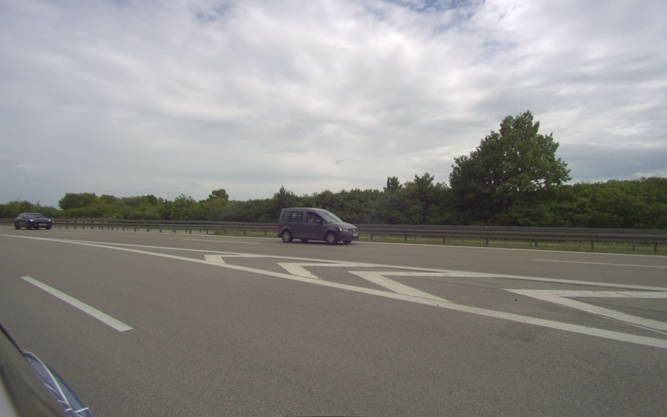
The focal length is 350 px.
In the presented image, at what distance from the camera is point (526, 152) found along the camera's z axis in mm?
33291

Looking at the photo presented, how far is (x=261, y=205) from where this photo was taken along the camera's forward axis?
2030 inches

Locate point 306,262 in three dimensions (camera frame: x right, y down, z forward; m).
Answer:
(-0.67, 1.60, 10.43)

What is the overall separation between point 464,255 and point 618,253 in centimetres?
602

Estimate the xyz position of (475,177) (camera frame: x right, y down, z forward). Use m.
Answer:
(15.12, -2.96, 35.57)

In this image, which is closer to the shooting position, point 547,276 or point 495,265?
point 547,276

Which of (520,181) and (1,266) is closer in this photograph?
(1,266)

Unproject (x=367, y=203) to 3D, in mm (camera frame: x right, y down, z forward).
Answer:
(4777, -472, 42721)

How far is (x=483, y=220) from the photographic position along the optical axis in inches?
1381

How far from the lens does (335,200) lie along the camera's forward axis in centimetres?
4552

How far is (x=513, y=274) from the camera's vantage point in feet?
26.7

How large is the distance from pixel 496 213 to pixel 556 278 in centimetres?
2973

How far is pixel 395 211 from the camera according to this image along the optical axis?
40266 mm

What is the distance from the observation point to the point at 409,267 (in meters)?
9.33

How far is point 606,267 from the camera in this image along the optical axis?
926 centimetres

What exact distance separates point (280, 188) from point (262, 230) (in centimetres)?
2975

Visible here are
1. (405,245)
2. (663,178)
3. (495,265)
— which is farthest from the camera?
(663,178)

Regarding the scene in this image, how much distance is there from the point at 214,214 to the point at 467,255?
47.9m

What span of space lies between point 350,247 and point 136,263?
334 inches

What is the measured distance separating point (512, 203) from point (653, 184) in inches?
418

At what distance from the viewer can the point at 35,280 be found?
789cm

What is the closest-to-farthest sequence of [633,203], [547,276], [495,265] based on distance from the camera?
[547,276], [495,265], [633,203]

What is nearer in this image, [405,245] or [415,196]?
[405,245]
